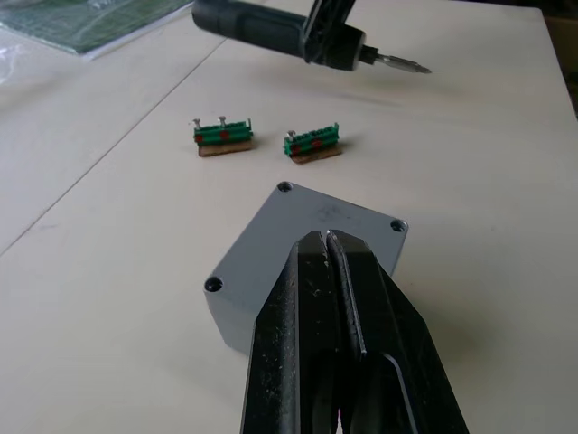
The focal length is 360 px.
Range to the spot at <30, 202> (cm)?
approx. 26.1cm

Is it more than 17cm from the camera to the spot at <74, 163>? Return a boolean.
true

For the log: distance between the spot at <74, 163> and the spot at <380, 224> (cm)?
approx. 25.4cm

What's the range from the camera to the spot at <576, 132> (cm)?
approx. 29.6cm

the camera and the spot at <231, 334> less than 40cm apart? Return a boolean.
true

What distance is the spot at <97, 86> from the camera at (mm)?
approx. 370mm

